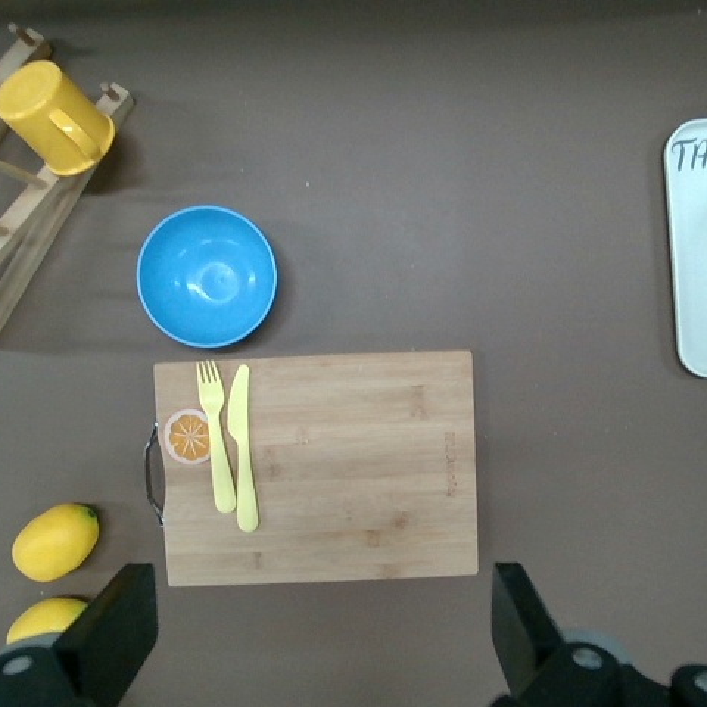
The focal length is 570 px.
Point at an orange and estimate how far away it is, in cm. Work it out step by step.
Position in the image: (187, 430)
Opposite edges: (186, 410), (186, 463)
Size in pixels = 463 - 410 = 53 px
True size: about 5.5 cm
Distance = focal length * true size / size in pixels = 570 * 5.5 / 53 = 59.2 cm
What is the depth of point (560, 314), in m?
0.600
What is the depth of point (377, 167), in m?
0.592
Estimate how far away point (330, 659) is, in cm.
61.8
